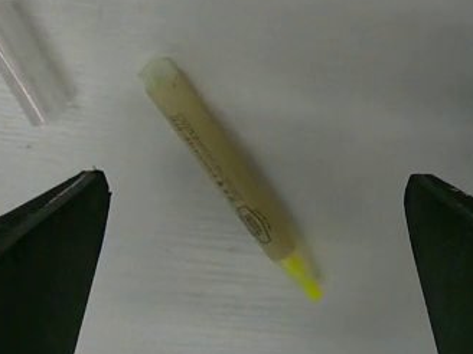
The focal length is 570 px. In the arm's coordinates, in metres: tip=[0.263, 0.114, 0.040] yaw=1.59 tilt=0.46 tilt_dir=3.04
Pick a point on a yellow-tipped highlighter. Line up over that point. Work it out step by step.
Yellow-tipped highlighter: at (169, 89)
Going straight down, the gripper lands at: (248, 125)
Error right in the picture ≈ -0.025 m
Error up in the picture ≈ 0.014 m
Picture right, in the arm's axes = (cos(yaw), sin(yaw)) = (cos(1.59), sin(1.59)) = (-0.019, 1.000)
Picture up, in the arm's axes = (-sin(yaw), cos(yaw)) = (-1.000, -0.019)
Move = error right · picture right + error up · picture up = -0.025 · (-0.019, 1.000) + 0.014 · (-1.000, -0.019) = (-0.014, -0.025) m
New position = tip + move = (0.263, 0.114) + (-0.014, -0.025) = (0.249, 0.089) m
Length of the move = √((-0.014)² + (-0.025)²) = 0.029 m
Lined up before moving (within 0.02 m)? 0.029 ≥ 0.02, so no
